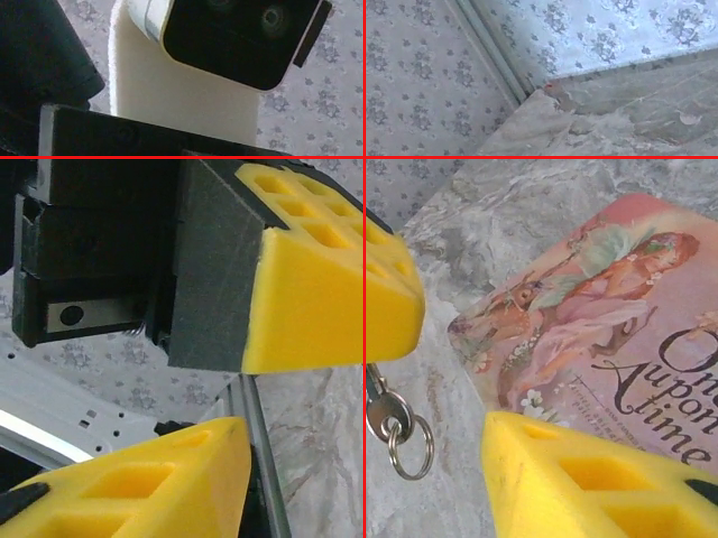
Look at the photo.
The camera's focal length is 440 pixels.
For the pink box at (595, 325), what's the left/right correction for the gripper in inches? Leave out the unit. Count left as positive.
-5.7

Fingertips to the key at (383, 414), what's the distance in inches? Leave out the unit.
0.6

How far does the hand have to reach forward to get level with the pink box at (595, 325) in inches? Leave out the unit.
6.2

